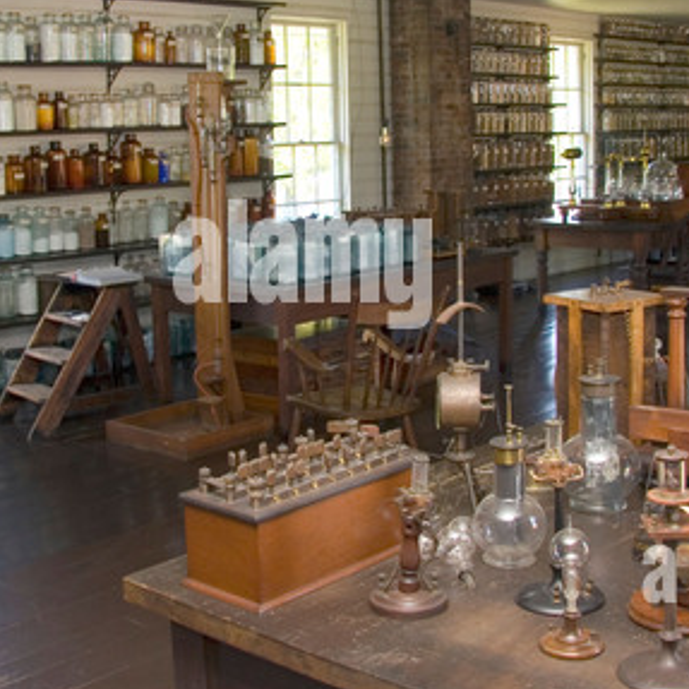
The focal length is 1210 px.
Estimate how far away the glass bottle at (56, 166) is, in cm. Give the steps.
Endpoints: (56, 142), (56, 191)
Actual size ≈ 33.2 cm
Size in the image = 191 - 142 = 49 px
Depth = focal length * actual size / size in the image = 1210 * 33.2 / 49 = 819.8 cm
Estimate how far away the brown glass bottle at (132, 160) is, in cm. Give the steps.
Endpoints: (131, 136), (131, 185)
Actual size ≈ 33.7 cm
Size in the image = 185 - 136 = 49 px
Depth = focal length * actual size / size in the image = 1210 * 33.7 / 49 = 832.2 cm
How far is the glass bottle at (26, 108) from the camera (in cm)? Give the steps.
Endpoints: (24, 84), (25, 132)
Actual size ≈ 30.9 cm
Size in the image = sqrt((25 - 24)^2 + (132 - 84)^2) = 48 px
Depth = focal length * actual size / size in the image = 1210 * 30.9 / 48 = 778.9 cm
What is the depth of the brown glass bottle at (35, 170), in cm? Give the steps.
Endpoints: (33, 146), (36, 193)
Actual size ≈ 31.2 cm
Size in the image = sqrt((36 - 33)^2 + (193 - 146)^2) = 47 px
Depth = focal length * actual size / size in the image = 1210 * 31.2 / 47 = 803.2 cm
